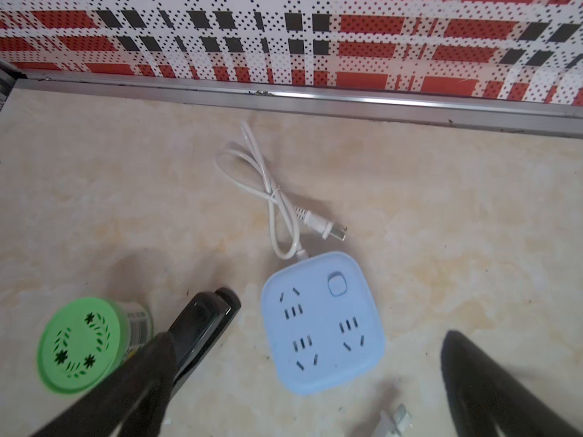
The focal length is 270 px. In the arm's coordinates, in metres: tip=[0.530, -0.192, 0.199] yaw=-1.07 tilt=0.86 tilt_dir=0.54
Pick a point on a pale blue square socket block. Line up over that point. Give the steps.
Pale blue square socket block: pixel (323, 323)
Spot straight below the gripper: (313, 330)
Offset right in the picture ≈ 0.009 m
Offset up in the picture ≈ 0.005 m
Picture right, in the arm's axes = (cos(yaw), sin(yaw)) = (cos(-1.07), sin(-1.07)) = (0.480, -0.877)
Picture up, in the arm's axes = (-sin(yaw), cos(yaw)) = (0.877, 0.480)
Move = offset right × picture right + offset up × picture up = 0.009 × (0.480, -0.877) + 0.005 × (0.877, 0.480) = (0.009, -0.005) m
Goal = tip + move = (0.530, -0.192) + (0.009, -0.005) = (0.539, -0.197) m
Length of the move = √(0.009² + (-0.005)²) = 0.010 m
Already lined up (within 0.02 m)? 0.010 < 0.02, so yes
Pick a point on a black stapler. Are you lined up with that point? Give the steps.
Black stapler: pixel (204, 323)
Spot straight below the gripper: (313, 330)
Offset right in the picture ≈ -0.091 m
Offset up in the picture ≈ 0.007 m
Picture right, in the arm's axes = (cos(yaw), sin(yaw)) = (cos(-1.07), sin(-1.07)) = (0.480, -0.877)
Picture up, in the arm's axes = (-sin(yaw), cos(yaw)) = (0.877, 0.480)
Move = offset right × picture right + offset up × picture up = -0.091 × (0.480, -0.877) + 0.007 × (0.877, 0.480) = (-0.038, 0.083) m
Goal = tip + move = (0.530, -0.192) + (-0.038, 0.083) = (0.492, -0.109) m
Length of the move = √((-0.038)² + 0.083²) = 0.091 m
Lined up (within 0.02 m)? 0.091 ≥ 0.02, so no
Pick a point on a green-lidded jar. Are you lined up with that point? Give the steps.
Green-lidded jar: pixel (81, 344)
Spot straight below the gripper: (313, 330)
Offset right in the picture ≈ -0.189 m
Offset up in the picture ≈ -0.008 m
Picture right, in the arm's axes = (cos(yaw), sin(yaw)) = (cos(-1.07), sin(-1.07)) = (0.480, -0.877)
Picture up, in the arm's axes = (-sin(yaw), cos(yaw)) = (0.877, 0.480)
Move = offset right × picture right + offset up × picture up = -0.189 × (0.480, -0.877) + (-0.008) × (0.877, 0.480) = (-0.098, 0.162) m
Goal = tip + move = (0.530, -0.192) + (-0.098, 0.162) = (0.432, -0.030) m
Length of the move = √((-0.098)² + 0.162²) = 0.189 m
Lined up (within 0.02 m)? 0.189 ≥ 0.02, so no
